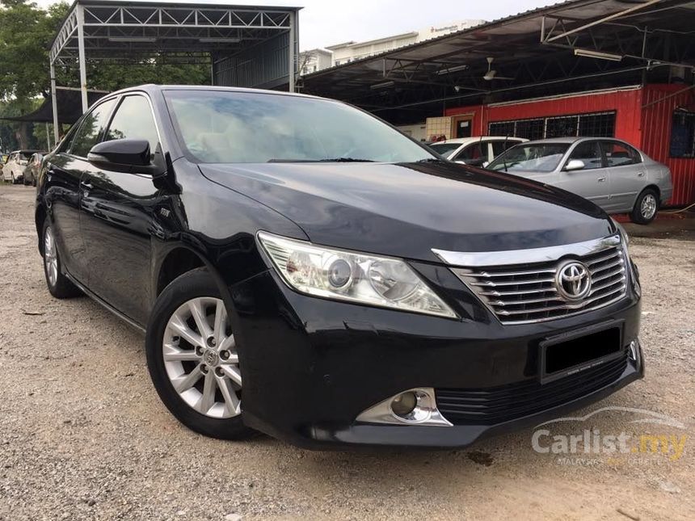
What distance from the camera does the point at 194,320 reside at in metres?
2.42

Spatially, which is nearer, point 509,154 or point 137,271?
point 137,271

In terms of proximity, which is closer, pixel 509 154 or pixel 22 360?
pixel 22 360

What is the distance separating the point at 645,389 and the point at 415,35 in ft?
155

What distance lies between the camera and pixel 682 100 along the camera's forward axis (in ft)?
42.6

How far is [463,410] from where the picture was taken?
195cm

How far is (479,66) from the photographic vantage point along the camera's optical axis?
1509cm

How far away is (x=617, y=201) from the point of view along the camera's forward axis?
9.88 m

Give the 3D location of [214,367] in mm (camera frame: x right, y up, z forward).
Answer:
(-530, -425, 2311)

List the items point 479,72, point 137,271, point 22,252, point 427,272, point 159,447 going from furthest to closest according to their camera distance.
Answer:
point 479,72 → point 22,252 → point 137,271 → point 159,447 → point 427,272

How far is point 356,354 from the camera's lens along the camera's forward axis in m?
1.86

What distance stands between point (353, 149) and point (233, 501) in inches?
76.0

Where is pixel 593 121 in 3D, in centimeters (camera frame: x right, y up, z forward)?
(567, 320, 1336)

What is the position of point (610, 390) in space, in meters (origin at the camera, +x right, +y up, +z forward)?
(1.04, -0.52, 2.30)

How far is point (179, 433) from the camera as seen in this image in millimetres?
2508

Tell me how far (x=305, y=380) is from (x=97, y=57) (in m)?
27.1

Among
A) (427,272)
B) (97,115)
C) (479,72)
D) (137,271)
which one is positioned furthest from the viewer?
(479,72)

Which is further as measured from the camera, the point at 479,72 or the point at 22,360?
the point at 479,72

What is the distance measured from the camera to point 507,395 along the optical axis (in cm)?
198

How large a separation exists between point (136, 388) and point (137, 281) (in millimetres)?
559

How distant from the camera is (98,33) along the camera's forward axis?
21250 millimetres

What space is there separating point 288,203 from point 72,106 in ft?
98.6

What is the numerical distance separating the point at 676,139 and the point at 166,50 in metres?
19.3
